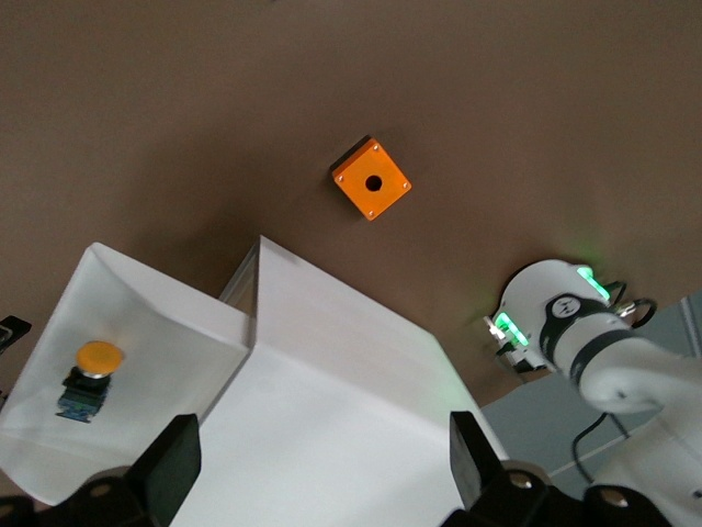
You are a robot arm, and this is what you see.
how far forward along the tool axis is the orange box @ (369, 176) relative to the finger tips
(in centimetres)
40 cm

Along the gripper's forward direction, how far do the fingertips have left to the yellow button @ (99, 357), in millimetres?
239 mm

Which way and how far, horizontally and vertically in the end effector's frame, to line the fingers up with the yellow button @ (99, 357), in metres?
left 0.23 m, down 0.06 m

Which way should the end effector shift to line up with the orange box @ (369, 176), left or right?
right

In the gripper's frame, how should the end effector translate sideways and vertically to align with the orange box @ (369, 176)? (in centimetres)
right 3 cm, up 13 cm

